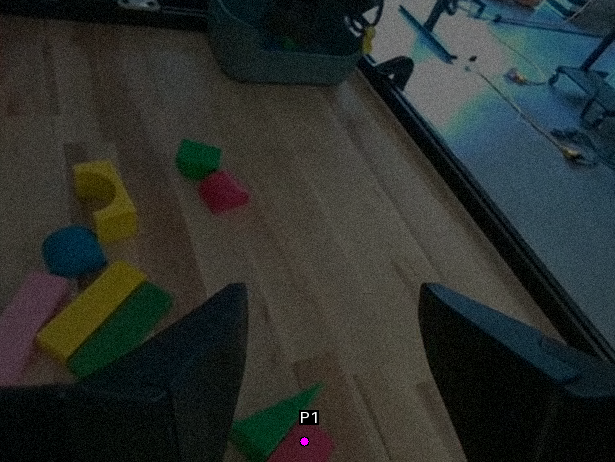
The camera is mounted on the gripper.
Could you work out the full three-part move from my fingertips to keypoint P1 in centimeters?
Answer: 0.7 cm left; 16.5 cm down; 10.7 cm forward.
